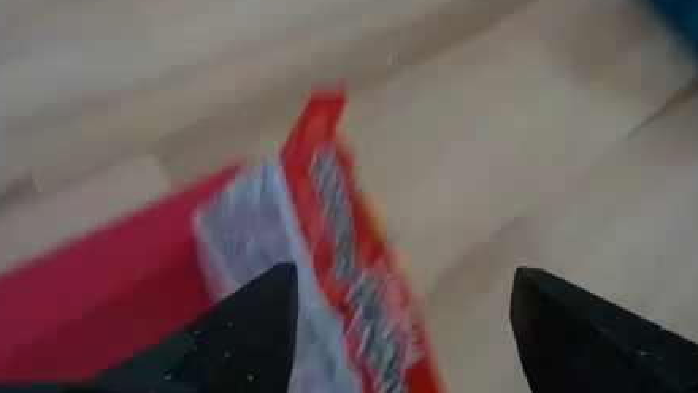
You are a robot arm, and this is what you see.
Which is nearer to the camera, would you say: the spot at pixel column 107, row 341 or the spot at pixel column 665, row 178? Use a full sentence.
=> Looking at the spot at pixel column 107, row 341 and the spot at pixel column 665, row 178, what sits nearer the lens is the spot at pixel column 107, row 341.
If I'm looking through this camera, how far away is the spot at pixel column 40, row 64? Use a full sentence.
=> The camera depth at the spot at pixel column 40, row 64 is 0.250 m.
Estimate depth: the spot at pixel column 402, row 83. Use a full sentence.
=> The distance between the lens and the spot at pixel column 402, row 83 is 0.309 m.
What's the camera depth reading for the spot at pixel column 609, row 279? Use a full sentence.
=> The distance between the lens and the spot at pixel column 609, row 279 is 0.308 m.
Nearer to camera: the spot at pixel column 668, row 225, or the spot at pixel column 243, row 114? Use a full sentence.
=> Of the spot at pixel column 243, row 114 and the spot at pixel column 668, row 225, the one nearer the lens is the spot at pixel column 243, row 114.
